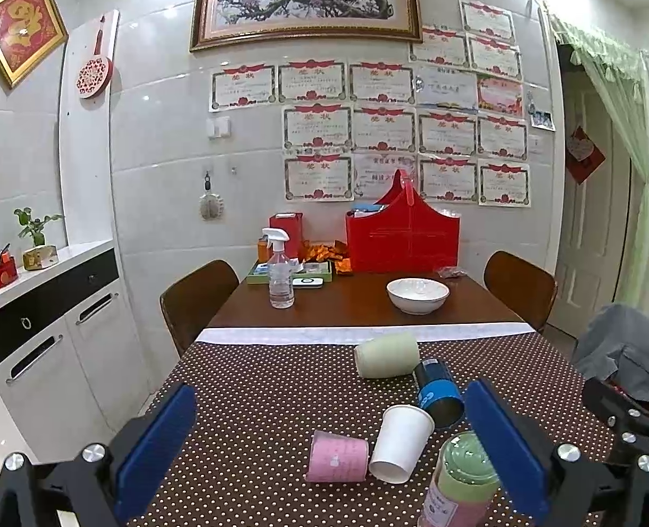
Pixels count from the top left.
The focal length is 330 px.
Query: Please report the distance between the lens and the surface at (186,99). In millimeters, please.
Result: About 1198 mm
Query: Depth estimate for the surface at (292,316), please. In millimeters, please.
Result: About 850 mm
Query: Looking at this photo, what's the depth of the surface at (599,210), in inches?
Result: About 63 in
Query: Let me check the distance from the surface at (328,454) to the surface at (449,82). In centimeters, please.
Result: About 140 cm
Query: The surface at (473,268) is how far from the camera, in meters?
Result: About 1.38 m
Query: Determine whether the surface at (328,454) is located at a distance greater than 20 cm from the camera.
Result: Yes
